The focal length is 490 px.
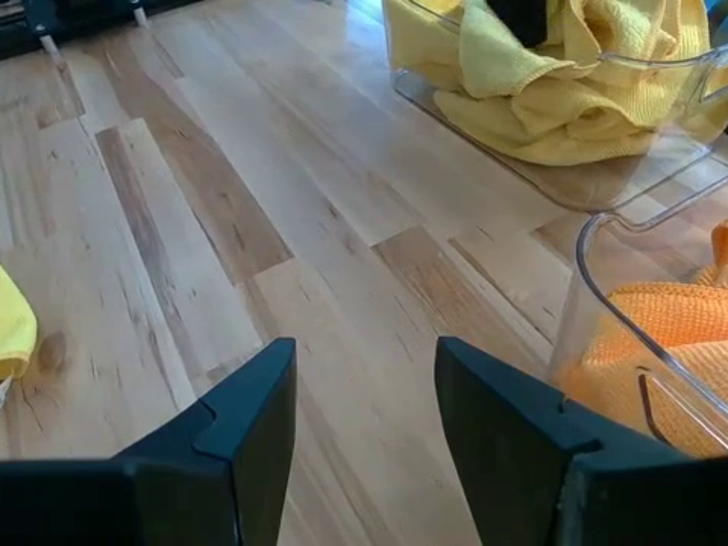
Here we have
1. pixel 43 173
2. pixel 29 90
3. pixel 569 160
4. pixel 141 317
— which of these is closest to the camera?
pixel 141 317

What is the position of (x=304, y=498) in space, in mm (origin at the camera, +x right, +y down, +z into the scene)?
(-27, 102, 220)

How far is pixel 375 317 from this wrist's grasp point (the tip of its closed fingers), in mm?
173

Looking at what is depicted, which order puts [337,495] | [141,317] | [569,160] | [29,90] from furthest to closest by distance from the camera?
1. [29,90]
2. [569,160]
3. [141,317]
4. [337,495]

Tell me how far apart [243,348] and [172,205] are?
0.466 feet

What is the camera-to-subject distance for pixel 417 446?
0.770ft

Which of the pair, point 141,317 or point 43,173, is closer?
point 141,317

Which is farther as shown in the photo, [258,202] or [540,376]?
[258,202]

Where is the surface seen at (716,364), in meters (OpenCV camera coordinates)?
(0.109, 0.029, 0.161)

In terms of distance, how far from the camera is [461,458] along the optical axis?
93 mm

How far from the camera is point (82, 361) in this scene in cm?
26.8

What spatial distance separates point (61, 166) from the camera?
0.390m

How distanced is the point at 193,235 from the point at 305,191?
85 millimetres

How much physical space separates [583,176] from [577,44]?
0.091m

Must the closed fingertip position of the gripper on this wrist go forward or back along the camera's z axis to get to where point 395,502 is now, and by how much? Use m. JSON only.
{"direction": "forward", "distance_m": 0.108}

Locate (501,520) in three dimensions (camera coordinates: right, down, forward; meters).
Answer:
(0.021, 0.039, 0.078)

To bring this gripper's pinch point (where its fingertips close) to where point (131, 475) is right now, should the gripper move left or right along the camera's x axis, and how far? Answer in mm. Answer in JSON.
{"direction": "left", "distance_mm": 19}

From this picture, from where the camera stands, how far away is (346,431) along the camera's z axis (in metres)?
0.239

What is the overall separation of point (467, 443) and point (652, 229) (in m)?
0.286

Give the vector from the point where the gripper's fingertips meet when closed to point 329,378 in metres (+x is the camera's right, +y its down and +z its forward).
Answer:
(-0.021, 0.036, 0.149)

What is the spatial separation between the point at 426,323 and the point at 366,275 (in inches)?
1.94

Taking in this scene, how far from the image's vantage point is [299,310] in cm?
28.8

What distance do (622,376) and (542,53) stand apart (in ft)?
0.711

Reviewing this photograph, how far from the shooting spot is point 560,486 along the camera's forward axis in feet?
0.206

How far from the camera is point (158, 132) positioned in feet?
1.363

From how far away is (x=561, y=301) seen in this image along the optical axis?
288mm

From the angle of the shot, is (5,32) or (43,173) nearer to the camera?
(43,173)
